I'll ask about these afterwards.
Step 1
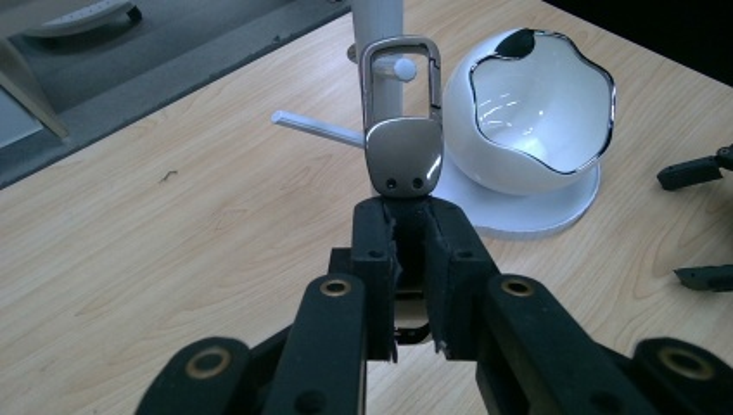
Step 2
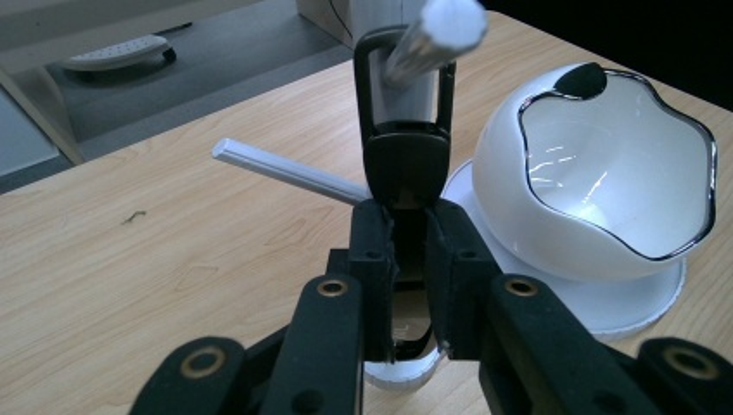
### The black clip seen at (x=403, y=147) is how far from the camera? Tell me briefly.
It's roughly 92 mm from the lens.

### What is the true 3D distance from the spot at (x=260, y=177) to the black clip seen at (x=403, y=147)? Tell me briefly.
The distance is about 265 mm.

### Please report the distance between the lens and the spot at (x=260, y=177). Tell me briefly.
About 335 mm from the camera.

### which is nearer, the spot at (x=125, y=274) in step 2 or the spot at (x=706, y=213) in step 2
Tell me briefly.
The spot at (x=706, y=213) in step 2 is in front.

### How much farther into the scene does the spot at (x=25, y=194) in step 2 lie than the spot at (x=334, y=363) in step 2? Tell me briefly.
Roughly 277 mm.

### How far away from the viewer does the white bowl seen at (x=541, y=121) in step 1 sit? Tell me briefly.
346 mm.

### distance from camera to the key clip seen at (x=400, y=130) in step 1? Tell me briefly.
It's roughly 113 mm from the lens.

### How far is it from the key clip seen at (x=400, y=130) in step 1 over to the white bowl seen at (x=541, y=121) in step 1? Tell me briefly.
It comes to 283 mm.

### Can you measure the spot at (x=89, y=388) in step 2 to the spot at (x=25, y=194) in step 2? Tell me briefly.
roughly 212 mm

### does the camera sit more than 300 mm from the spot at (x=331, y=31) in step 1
yes

